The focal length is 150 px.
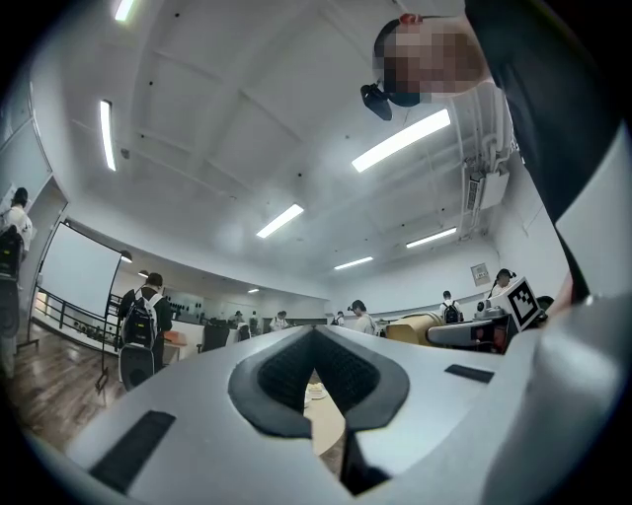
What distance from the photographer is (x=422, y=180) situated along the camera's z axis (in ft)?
8.003

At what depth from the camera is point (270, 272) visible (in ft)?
14.300

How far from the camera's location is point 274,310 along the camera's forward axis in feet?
21.486

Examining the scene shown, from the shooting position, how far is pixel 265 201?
3183mm

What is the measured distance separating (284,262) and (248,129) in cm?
381.1

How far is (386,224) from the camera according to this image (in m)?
3.602

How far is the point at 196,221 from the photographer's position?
307.9 cm

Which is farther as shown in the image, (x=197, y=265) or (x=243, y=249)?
(x=243, y=249)

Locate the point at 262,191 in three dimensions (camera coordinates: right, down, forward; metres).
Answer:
(-1.110, -1.301, 2.952)

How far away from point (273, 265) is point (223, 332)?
7.802ft

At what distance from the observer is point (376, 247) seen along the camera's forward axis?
4522 millimetres

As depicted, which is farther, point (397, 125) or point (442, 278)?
point (442, 278)

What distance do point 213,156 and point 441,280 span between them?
6367 millimetres

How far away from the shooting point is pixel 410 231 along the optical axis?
3.756 m

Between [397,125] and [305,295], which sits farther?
[305,295]

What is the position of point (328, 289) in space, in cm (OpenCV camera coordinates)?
(57.7, 152.6, 605.8)

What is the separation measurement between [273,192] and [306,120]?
5.177 ft

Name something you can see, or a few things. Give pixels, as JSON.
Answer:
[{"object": "table", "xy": [325, 426]}]
